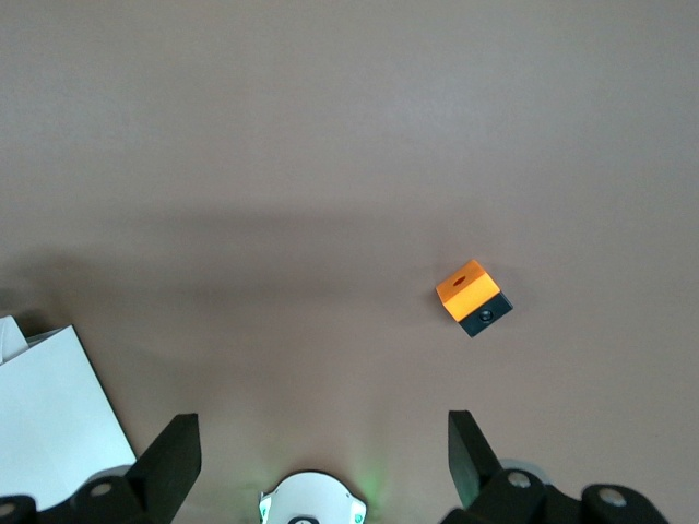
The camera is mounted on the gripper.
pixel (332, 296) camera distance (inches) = 25.7
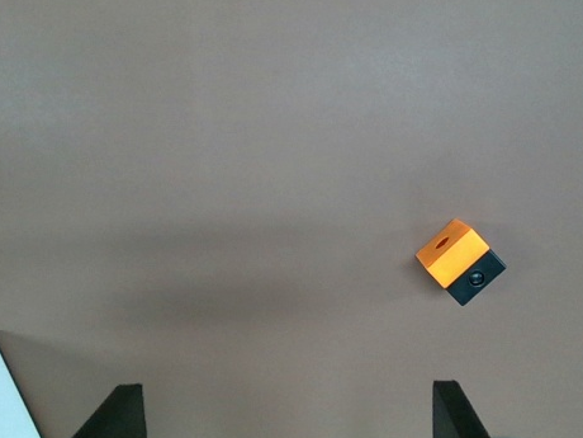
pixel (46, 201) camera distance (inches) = 26.0
